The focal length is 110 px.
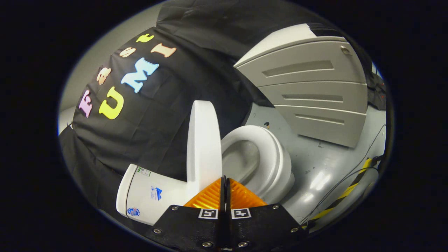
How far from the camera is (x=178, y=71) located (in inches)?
33.25

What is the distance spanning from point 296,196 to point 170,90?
1.218 meters

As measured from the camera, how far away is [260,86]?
36.0 centimetres

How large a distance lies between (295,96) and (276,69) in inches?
4.76

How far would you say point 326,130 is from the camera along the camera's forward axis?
0.321m

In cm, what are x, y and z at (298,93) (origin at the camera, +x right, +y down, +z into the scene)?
(21.0, -12.5, 27.8)

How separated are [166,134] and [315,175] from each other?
1085 millimetres

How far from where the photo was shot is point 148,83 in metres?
0.752

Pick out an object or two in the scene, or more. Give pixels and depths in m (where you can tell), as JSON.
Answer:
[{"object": "grey floor", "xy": [325, 168]}, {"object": "yellow-black striped tape", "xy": [344, 194]}, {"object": "bowl", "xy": [243, 161]}, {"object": "tank", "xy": [147, 194], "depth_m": 0.271}, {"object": "seat", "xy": [271, 157], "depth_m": 0.242}]

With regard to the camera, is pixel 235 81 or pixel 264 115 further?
pixel 235 81

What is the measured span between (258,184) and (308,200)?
0.408 m

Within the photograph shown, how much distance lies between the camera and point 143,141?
79.8cm

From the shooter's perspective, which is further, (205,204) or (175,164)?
(175,164)

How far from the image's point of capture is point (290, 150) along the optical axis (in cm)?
56.9

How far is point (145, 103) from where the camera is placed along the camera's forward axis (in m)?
0.772

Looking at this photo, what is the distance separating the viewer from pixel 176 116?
0.902 m

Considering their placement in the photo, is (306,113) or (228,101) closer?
(306,113)

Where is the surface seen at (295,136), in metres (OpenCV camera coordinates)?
(0.392, 0.040, 0.586)
